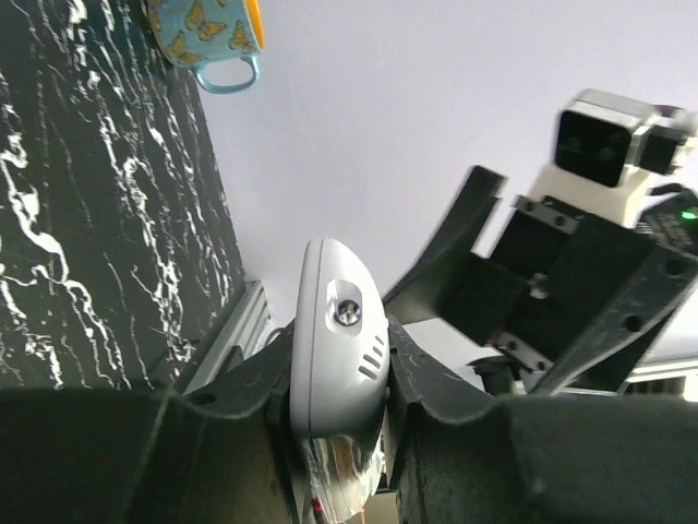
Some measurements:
* **estimated depth of the spot at column 324, row 382 (cm):** 8
* **measured distance the spot at column 208, row 25 to the spot at column 14, row 259 (cm):** 36
* **depth reading for the spot at column 19, row 93 (cm):** 28
* **nearest to cam (the spot at column 604, row 264|the spot at column 99, row 302):** spot at column 604, row 264
* **the spot at column 14, row 259 distance from lens (cm):** 25
